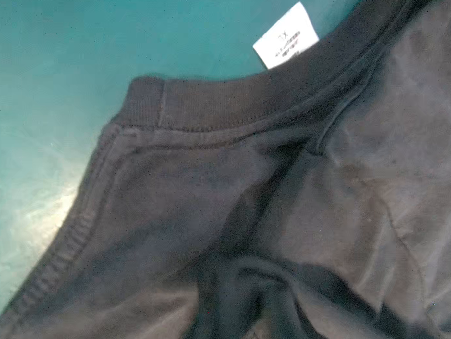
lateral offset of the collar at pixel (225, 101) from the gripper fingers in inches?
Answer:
0.2 inches left.
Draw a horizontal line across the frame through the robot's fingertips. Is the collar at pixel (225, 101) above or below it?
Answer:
The collar at pixel (225, 101) appears above the robot's fingertips in the frame.
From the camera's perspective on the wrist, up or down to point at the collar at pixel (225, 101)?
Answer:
Looks like up.
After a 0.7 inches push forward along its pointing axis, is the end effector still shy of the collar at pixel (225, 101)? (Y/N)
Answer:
Y
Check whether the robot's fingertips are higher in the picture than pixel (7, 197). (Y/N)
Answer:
N.
